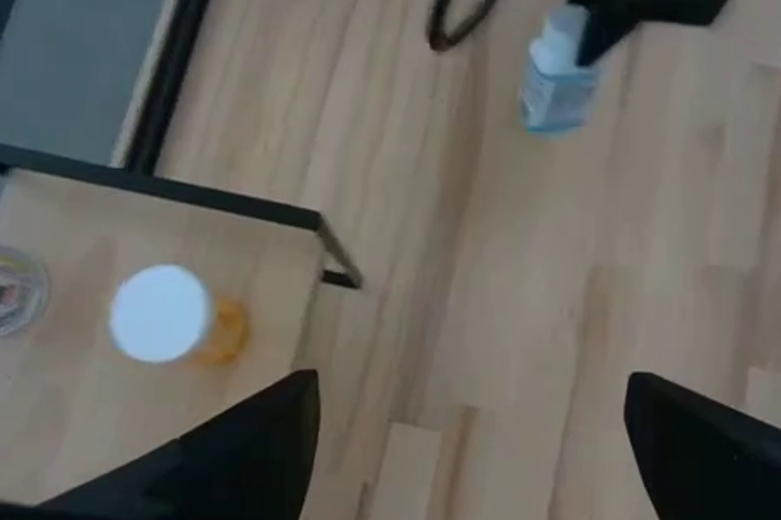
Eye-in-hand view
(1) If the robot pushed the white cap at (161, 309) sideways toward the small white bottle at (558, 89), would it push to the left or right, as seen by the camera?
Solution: Right.
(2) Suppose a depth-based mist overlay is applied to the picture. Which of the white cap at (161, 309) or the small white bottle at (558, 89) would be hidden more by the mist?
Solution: The small white bottle.
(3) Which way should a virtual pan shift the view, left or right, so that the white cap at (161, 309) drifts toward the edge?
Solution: Right.
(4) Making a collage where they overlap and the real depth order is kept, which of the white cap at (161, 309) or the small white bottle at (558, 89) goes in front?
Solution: The white cap.
